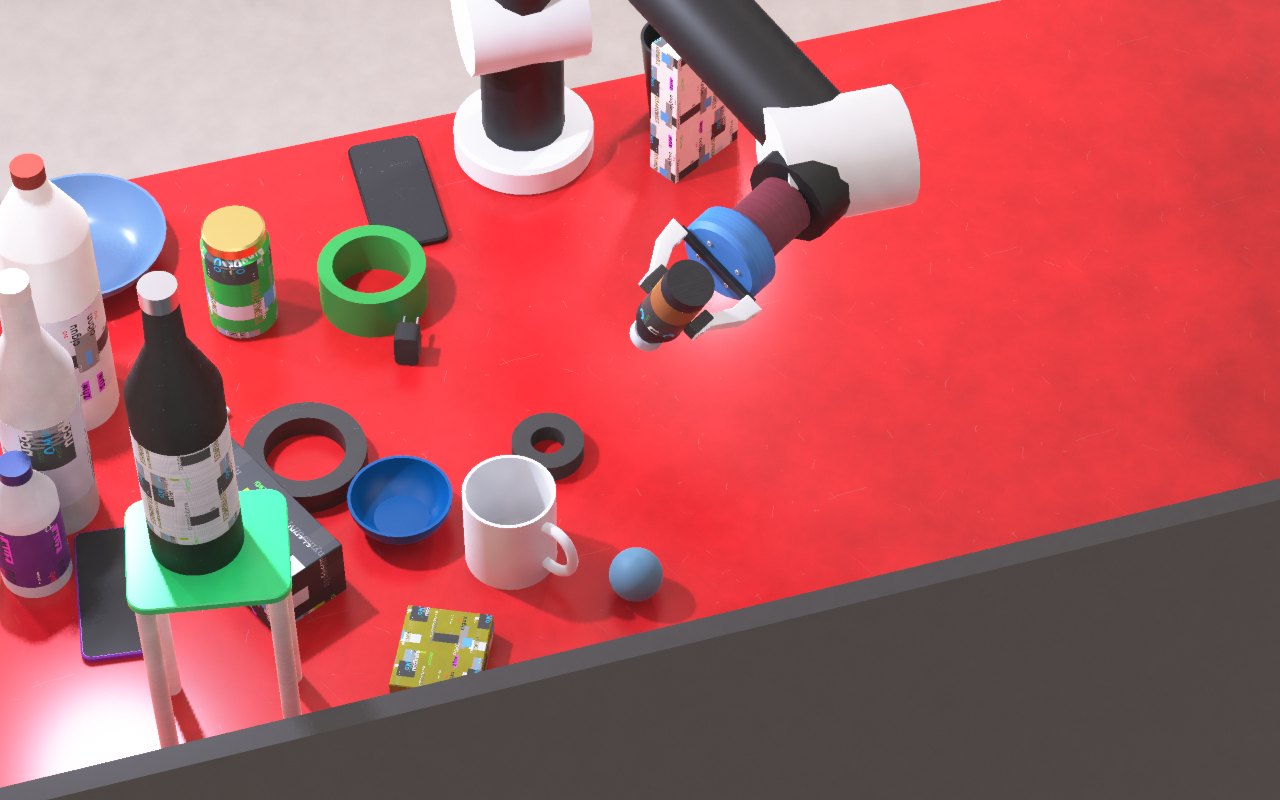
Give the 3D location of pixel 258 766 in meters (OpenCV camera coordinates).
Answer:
(-0.280, 0.269, 2.312)

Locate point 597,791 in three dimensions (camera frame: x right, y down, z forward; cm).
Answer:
(-3.3, 30.7, 247.1)

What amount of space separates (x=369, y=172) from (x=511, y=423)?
0.36 meters

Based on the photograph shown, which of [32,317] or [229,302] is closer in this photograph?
[32,317]

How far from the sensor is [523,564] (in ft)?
9.22

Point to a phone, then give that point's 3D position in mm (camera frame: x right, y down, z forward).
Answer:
(398, 188), at (-242, -212, 3155)

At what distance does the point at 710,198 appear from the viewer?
316.0 cm

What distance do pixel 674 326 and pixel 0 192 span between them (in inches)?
80.71

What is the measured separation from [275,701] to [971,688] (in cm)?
62.9

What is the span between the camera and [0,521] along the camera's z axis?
2749 millimetres

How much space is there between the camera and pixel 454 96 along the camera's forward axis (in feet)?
15.01

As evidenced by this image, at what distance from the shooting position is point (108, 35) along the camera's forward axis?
4.66 m

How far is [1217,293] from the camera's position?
3.08m

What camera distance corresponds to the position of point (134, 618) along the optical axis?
2.80 m

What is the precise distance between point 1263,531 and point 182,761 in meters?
0.86

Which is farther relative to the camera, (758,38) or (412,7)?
(412,7)

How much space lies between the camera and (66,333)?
112.21 inches

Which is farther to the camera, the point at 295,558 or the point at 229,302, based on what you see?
the point at 229,302

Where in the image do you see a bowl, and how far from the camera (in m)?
[400,499], 2.899 m
